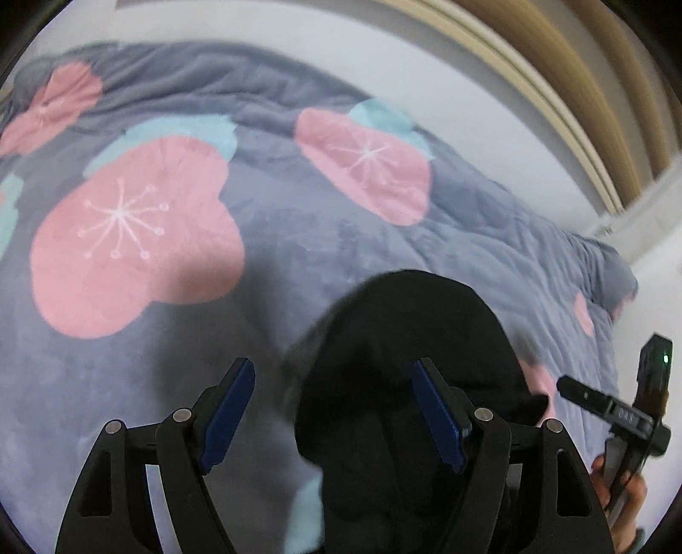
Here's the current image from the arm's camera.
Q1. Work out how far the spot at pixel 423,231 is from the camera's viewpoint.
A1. roughly 34.2 cm

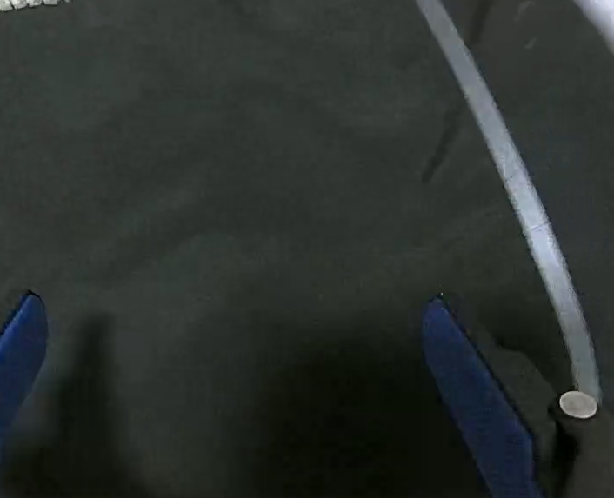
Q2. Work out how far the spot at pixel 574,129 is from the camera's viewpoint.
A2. roughly 15.5 cm

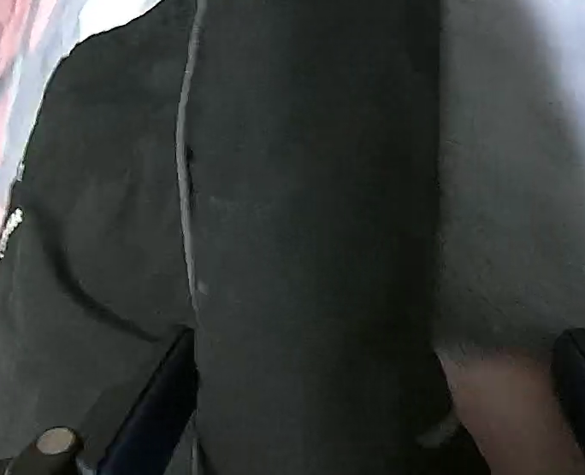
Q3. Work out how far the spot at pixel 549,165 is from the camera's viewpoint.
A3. roughly 10.9 cm

